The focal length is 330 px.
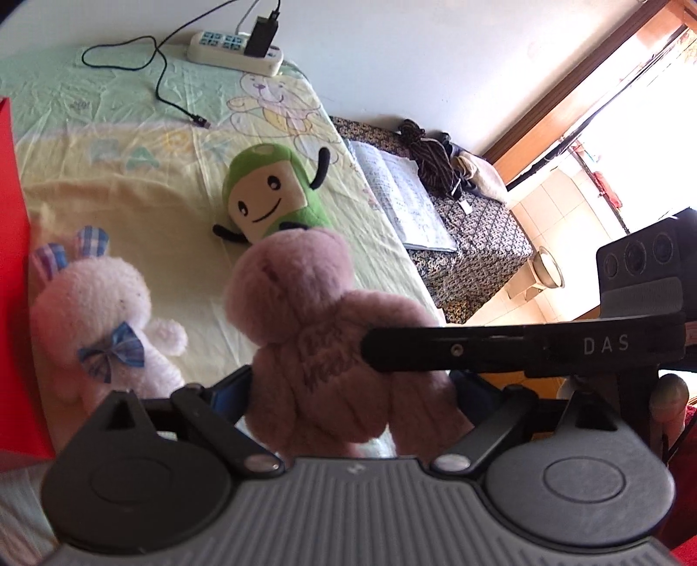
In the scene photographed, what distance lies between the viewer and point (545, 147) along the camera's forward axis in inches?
46.55

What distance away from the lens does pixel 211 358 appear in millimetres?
212

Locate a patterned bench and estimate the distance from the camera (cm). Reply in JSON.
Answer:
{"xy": [475, 235], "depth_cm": 81.7}

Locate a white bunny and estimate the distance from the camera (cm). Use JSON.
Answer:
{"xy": [96, 331], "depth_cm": 12.7}

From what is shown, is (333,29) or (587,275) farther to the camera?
(587,275)

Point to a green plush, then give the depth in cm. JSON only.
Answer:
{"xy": [270, 196], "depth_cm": 23.5}

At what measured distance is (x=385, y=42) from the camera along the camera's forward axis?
57.5 centimetres

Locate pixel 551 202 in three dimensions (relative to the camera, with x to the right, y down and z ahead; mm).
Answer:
(1422, -639, 2036)

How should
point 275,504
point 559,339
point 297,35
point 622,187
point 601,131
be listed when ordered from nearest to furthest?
point 275,504 → point 559,339 → point 297,35 → point 601,131 → point 622,187

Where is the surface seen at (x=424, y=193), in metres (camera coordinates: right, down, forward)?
(0.157, -0.226, 0.739)

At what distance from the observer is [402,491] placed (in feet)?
0.165

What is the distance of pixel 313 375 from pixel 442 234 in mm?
624

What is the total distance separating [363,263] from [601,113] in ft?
4.941

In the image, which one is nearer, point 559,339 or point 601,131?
point 559,339

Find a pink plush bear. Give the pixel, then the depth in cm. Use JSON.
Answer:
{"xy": [323, 331], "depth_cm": 12.5}

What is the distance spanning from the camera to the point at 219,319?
230mm

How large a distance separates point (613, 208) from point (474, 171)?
150.4 centimetres

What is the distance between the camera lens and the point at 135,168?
9.56 inches

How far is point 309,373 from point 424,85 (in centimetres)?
87.8

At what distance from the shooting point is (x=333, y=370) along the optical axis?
118mm

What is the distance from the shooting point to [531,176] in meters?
1.356

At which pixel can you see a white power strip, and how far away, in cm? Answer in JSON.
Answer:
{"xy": [235, 52], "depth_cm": 38.9}
